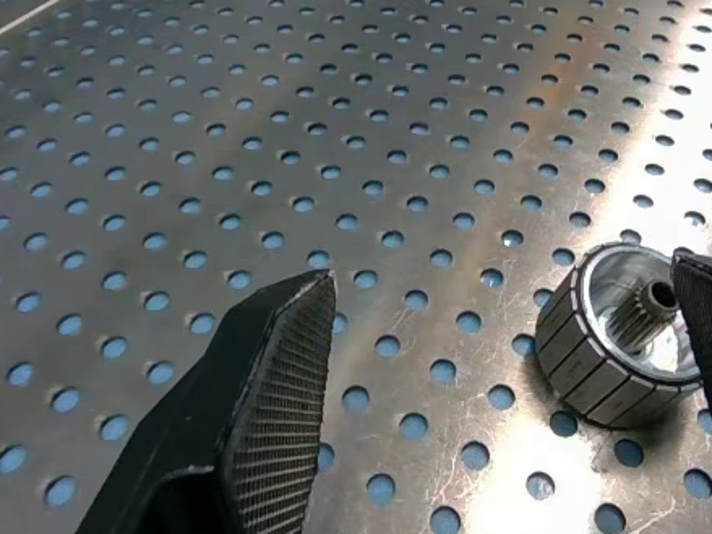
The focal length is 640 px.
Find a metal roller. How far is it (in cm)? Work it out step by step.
Location: (615, 356)
Edge pixels: (588, 252), (634, 426)
Size in pixels = √((634 − 588)² + (426 − 252)²) = 180 px
Physical size ≈ 4.3 cm
Distance from the camera = focal length × physical size / size in pixels = 640 × 4.3 / 180 = 15.3 cm
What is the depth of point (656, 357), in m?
0.147
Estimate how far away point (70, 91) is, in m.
0.245
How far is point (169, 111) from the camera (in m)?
0.238
